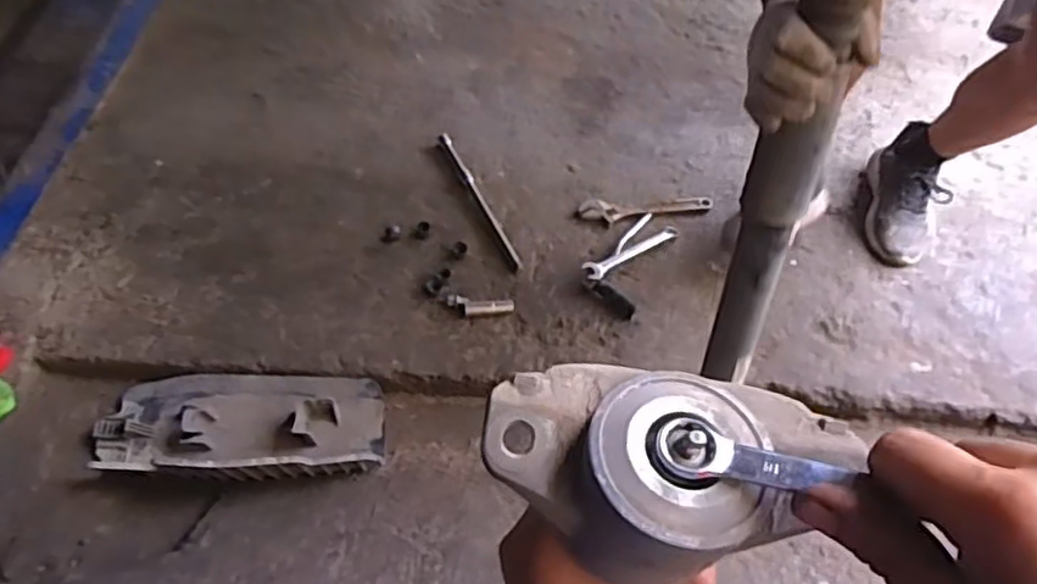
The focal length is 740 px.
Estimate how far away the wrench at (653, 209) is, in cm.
134.2
